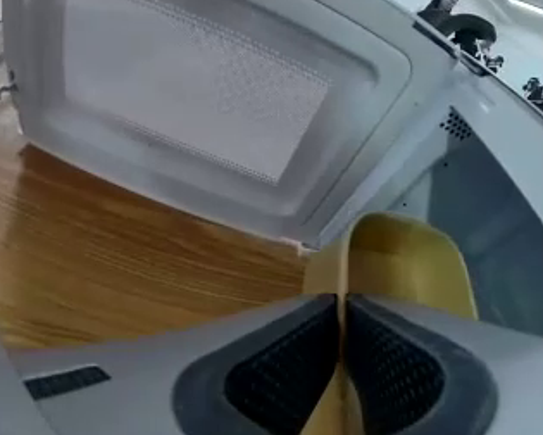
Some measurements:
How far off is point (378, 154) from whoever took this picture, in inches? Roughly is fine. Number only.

7

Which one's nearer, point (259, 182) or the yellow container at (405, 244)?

yellow container at (405, 244)

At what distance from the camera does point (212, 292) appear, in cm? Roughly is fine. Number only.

26

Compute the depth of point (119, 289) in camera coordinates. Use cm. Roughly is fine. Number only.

23

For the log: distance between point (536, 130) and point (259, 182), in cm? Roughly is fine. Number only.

21

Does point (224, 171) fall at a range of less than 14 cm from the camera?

No.

